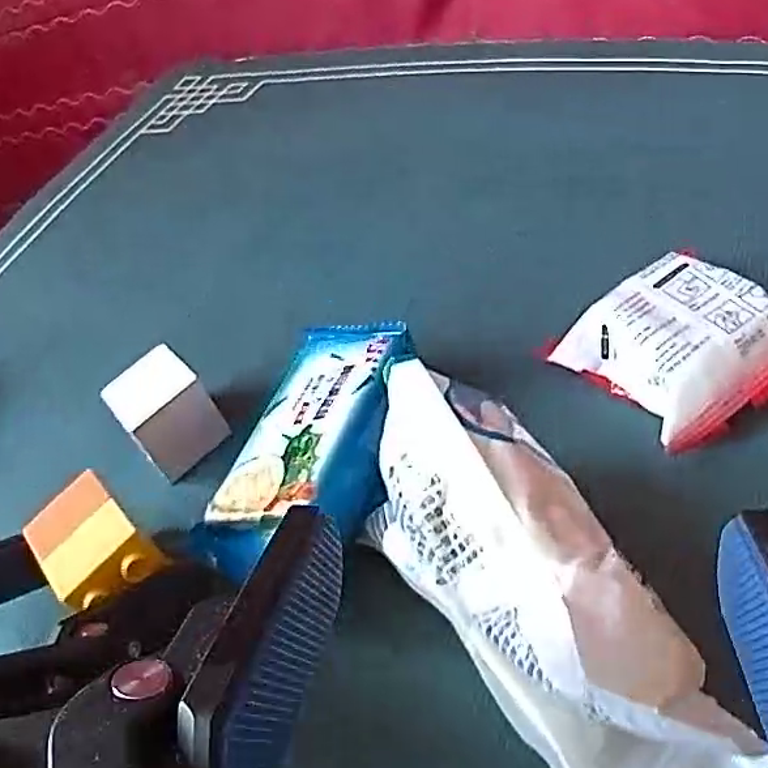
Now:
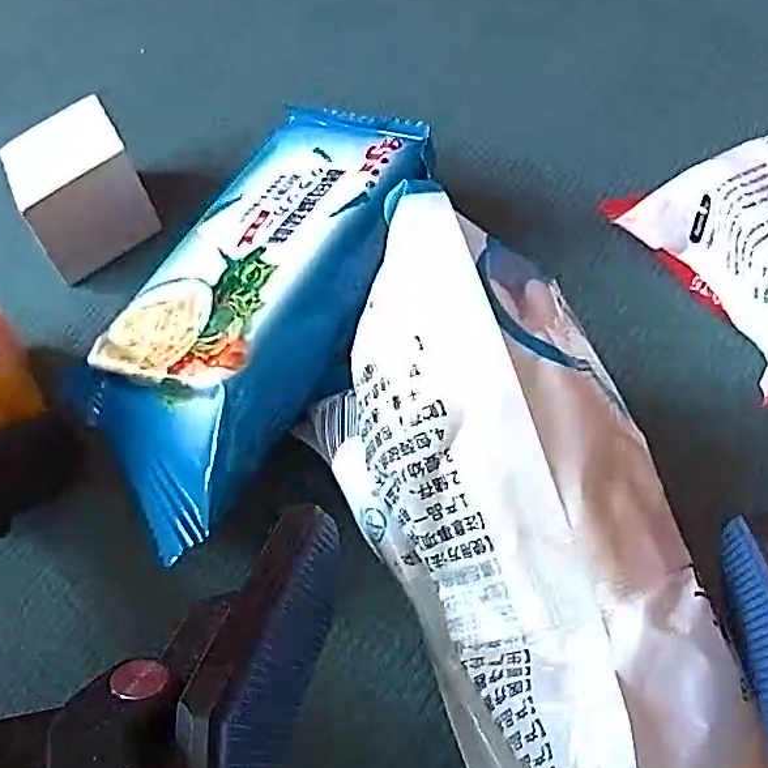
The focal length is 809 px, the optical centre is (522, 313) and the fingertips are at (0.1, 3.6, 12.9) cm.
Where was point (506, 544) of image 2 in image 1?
[490, 548]
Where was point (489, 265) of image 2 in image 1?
[453, 396]
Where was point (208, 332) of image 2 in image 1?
[285, 482]
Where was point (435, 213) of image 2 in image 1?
[414, 373]
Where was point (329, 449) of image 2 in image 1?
[379, 540]
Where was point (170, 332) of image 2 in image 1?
[259, 489]
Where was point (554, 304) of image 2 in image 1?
[502, 414]
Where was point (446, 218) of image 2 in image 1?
[421, 374]
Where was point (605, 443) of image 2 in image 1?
[542, 484]
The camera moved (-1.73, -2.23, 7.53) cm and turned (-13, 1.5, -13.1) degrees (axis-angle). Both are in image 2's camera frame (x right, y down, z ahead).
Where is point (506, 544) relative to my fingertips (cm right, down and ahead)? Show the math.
Same point in image 1: (490, 548)
Lens distortion: small
Corrected for the turn = (490, 548) rotated by (13, -1.5, 13.1) degrees = (440, 345)
Shift in y = 345 - 544 = -199 px
Pixels from centre = 345 - 313 = 32 px
Depth = (focal length × move down - pixels from centre × move ahead) / shift = (809 × (-2.23) - 32 × 7.53) / (-199) = (-1804.07 - 240.96) / (-199) = -2045.03 / (-199) = 10.3 cm
Right of the camera = (x - centre x) × depth / focal length = (506 - 522) × 10.3 / 809 = -0.2 cm
Down from the camera = (y - centre y) × depth / focal length = (544 - 313) × 10.3 / 809 = 2.9 cm
Offset = (right, down, depth) - fingertips = (-0.2, 2.9, 10.3) - (0.1, 3.6, 12.9) = (-0.3, -0.7, -2.6) cm
Would the fingertips close on that exact spot? maybe
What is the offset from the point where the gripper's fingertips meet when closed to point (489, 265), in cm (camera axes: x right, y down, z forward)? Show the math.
Same point in image 1: (453, 396)
Lens distortion: small
Corrected for the turn = (453, 396) rotated by (13, -1.5, 13.1) degrees = (435, 193)
Shift in y = 193 - 265 = -72 px
Pixels from centre = 193 - 313 = -120 px
Depth = (focal length × move down - pixels from centre × move ahead) / shift = (809 × (-2.23) - (-120) × 7.53) / (-72) = (-1804.07 - (-903.6)) / (-72) = -900.47 / (-72) = 12.5 cm
Right of the camera = (x - centre x) × depth / focal length = (489 - 522) × 12.5 / 809 = -0.5 cm
Down from the camera = (y - centre y) × depth / focal length = (265 - 313) × 12.5 / 809 = -0.7 cm
Offset = (right, down, depth) - fingertips = (-0.5, -0.7, 12.5) - (0.1, 3.6, 12.9) = (-0.6, -4.3, -0.4) cm
Would the fingertips close on that exact spot? no
